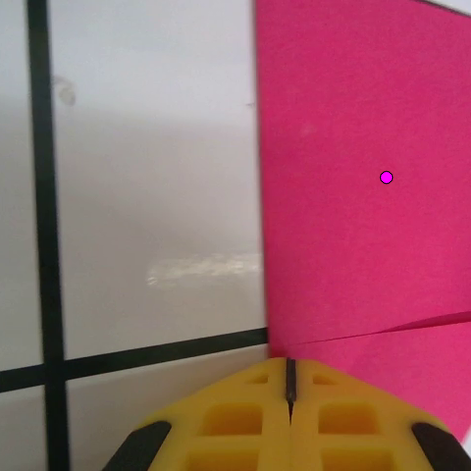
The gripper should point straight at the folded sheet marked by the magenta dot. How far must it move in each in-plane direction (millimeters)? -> Shift 29 millimetres to the right and 37 millimetres up.
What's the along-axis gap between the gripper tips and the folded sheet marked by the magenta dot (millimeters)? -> Looks like 45 millimetres.
